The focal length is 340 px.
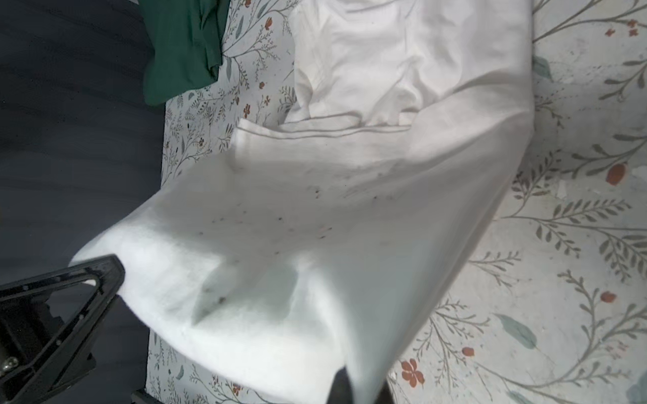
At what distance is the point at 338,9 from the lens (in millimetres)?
299

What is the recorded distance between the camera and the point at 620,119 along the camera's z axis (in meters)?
0.162

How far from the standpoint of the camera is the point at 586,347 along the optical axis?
0.543ft

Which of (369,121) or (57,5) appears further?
(57,5)

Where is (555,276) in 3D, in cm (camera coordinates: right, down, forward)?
(13.2, 4.0, 17.9)

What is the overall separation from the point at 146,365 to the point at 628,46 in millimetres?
791

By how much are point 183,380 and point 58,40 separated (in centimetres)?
57.9

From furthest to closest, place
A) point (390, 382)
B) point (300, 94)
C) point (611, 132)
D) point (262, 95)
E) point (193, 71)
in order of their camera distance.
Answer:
point (193, 71), point (262, 95), point (300, 94), point (390, 382), point (611, 132)

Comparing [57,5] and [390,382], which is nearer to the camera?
[390,382]

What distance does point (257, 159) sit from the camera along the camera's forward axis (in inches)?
12.02

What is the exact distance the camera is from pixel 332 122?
288 millimetres

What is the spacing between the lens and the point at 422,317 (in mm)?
95

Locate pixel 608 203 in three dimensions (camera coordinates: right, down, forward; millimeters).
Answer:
(151, 1, 163)

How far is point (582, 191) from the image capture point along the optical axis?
17.2 centimetres

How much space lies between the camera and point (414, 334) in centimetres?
9.1

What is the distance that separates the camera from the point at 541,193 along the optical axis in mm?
187

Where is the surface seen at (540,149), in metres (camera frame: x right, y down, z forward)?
(0.131, -0.030, 0.190)

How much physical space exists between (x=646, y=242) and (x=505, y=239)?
68 millimetres

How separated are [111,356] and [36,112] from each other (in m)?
0.402

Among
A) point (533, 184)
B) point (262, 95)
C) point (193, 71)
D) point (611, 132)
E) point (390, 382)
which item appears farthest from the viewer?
point (193, 71)

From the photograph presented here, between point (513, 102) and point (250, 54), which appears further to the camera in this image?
point (250, 54)

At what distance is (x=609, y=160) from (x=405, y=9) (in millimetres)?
174

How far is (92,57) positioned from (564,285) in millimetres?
800
